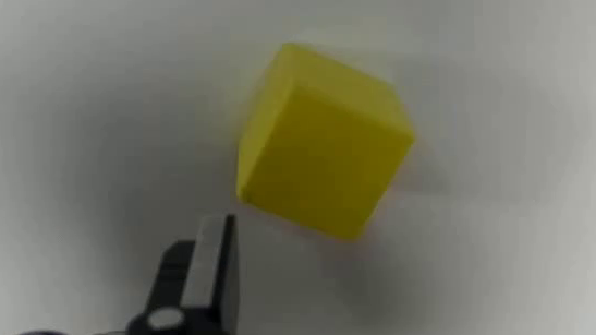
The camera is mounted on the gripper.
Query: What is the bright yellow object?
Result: Block
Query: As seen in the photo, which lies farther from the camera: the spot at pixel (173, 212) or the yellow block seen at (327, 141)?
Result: I think the spot at pixel (173, 212).
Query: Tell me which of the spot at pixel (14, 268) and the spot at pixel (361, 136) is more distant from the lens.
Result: Probably the spot at pixel (14, 268).
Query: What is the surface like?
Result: Plain, smooth and pale grey
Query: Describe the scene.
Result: A single yellow cube sits on a plain, pale grey surface with soft shadows around it. Part of a black and grey gripper reaches in from the lower left, close to the cube but not holding it. The image is slightly blurry.
